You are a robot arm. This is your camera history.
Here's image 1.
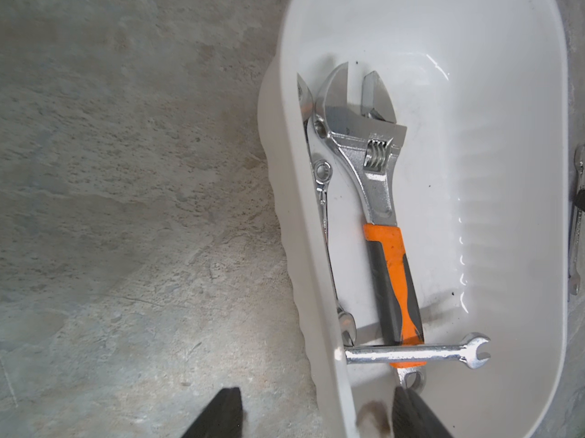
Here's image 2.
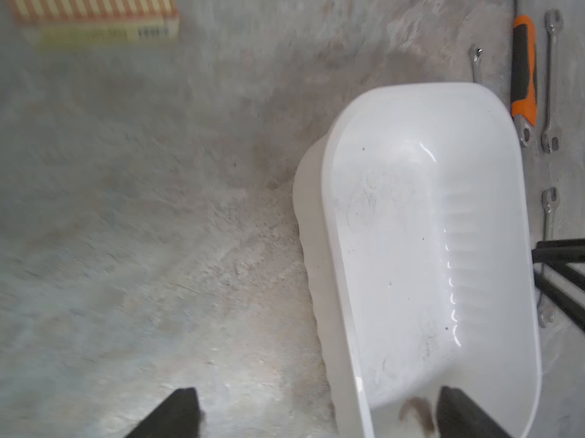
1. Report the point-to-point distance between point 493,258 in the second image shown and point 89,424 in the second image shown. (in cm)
About 26.2cm
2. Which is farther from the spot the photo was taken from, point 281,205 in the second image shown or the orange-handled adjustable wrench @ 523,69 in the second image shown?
The orange-handled adjustable wrench @ 523,69 in the second image shown
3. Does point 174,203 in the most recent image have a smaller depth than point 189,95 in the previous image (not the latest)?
No
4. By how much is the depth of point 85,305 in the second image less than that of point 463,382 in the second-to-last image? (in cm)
3.5cm
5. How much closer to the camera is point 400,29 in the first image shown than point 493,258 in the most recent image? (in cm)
4.8cm
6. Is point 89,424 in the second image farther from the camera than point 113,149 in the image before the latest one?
Yes
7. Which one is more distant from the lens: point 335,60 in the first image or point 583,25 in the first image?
Point 583,25 in the first image
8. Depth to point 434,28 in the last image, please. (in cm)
About 23.8cm
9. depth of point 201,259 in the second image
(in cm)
About 18.0cm
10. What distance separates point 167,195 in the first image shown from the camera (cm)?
About 14.4cm
